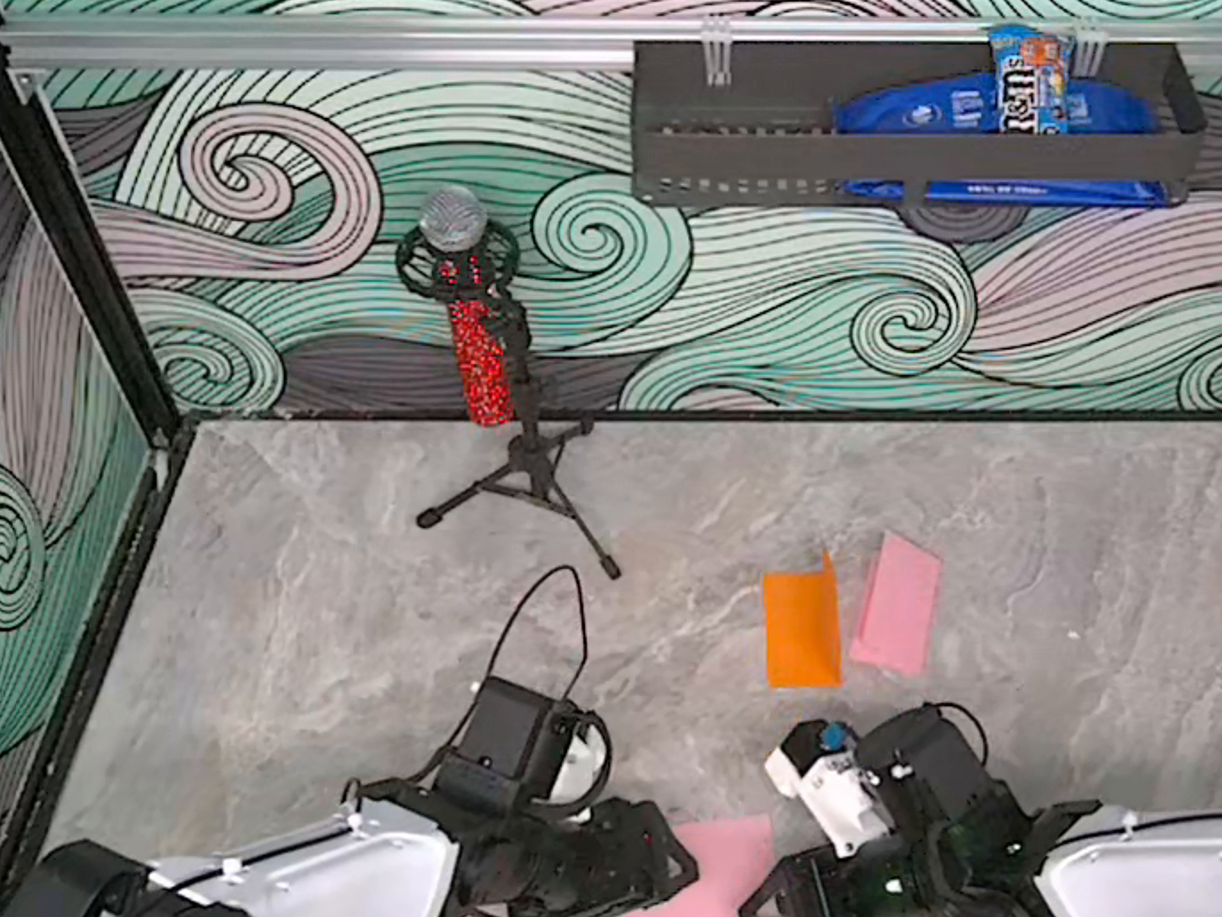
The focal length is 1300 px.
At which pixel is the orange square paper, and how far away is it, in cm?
(801, 623), 107.7 cm
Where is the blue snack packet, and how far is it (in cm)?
(1026, 86), 91.9 cm
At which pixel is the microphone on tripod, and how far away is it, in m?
(459, 257), 1.009 m
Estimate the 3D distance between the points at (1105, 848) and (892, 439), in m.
0.623
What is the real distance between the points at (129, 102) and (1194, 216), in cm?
88.2
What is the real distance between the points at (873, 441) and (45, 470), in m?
0.725
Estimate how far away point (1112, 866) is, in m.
0.634
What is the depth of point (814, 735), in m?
0.866
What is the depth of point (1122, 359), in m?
1.229
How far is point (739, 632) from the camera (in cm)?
107.8
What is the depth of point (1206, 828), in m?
0.599
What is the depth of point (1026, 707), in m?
1.031
